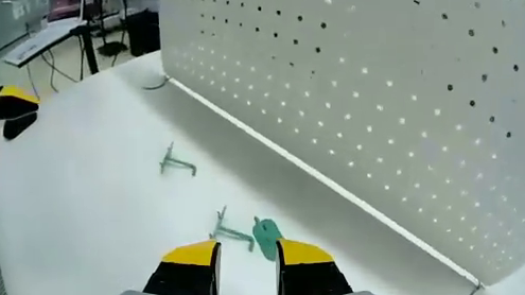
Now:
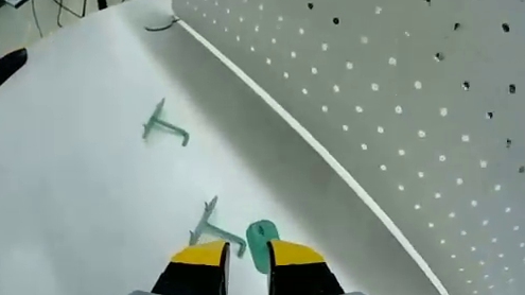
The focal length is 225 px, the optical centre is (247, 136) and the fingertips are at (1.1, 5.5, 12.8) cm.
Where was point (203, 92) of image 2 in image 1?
[202, 136]
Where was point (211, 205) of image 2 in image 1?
[223, 213]
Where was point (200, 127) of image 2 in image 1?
[207, 162]
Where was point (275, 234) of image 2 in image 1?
[277, 231]
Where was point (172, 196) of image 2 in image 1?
[190, 213]
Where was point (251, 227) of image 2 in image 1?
[257, 225]
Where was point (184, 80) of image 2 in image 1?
[186, 128]
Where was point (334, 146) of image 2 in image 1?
[327, 169]
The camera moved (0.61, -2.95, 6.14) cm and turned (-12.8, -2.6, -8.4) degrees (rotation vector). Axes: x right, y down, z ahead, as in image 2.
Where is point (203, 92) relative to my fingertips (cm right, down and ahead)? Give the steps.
Same point in image 1: (202, 136)
Lens distortion: small
Corrected for the turn = (202, 136) rotated by (12.8, 2.6, 8.4) degrees = (216, 79)
Shift in x = 216 - 203 = 13 px
Pixels from centre = 216 - 247 = -31 px
Depth = (focal length × move right - pixels from centre × move ahead) / shift = (225 × 0.61 - (-31) × 6.14) / 13 = (137.25 - (-190.34)) / 13 = 327.59 / 13 = 25.2 cm
Right of the camera ≈ -5.1 cm
Down from the camera ≈ -5.1 cm
Offset = (right, down, depth) - fingertips = (-5.1, -5.1, 25.2) - (1.1, 5.5, 12.8) = (-6.2, -10.6, 12.4) cm
Would closing now pinch that exact spot? no
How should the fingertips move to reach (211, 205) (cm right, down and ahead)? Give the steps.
Same point in image 1: (223, 213)
Lens distortion: small
Corrected for the turn = (223, 213) rotated by (12.8, 2.6, 8.4) degrees = (227, 157)
Shift in y = 157 - 205 = -48 px
Pixels from centre = 157 - 136 = 21 px
Depth = (focal length × move down - pixels from centre × move ahead) / shift = (225 × (-2.95) - 21 × 6.14) / (-48) = (-663.75 - 128.94) / (-48) = -792.69 / (-48) = 16.5 cm
Right of the camera ≈ -2.8 cm
Down from the camera ≈ 5.2 cm
Offset = (right, down, depth) - fingertips = (-2.8, 5.2, 16.5) - (1.1, 5.5, 12.8) = (-3.9, -0.3, 3.7) cm
Would closing now pinch that exact spot? no
